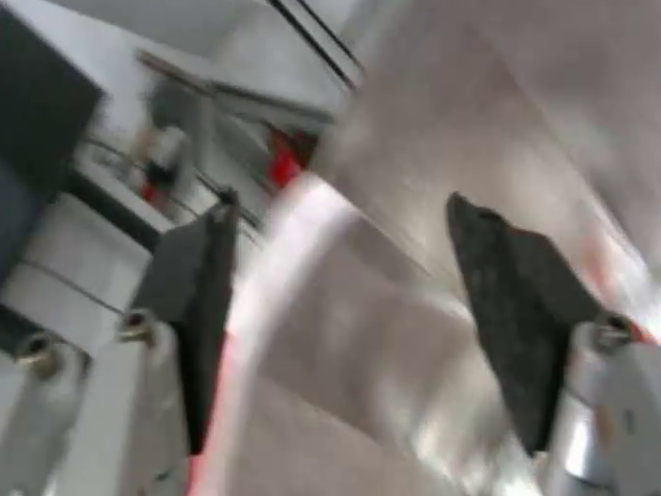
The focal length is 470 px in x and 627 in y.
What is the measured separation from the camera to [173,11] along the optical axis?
1.42 meters

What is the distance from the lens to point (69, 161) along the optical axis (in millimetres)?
930

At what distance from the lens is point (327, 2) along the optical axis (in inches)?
104.17

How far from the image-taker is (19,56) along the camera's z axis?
1.02 m

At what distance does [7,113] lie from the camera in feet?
2.86
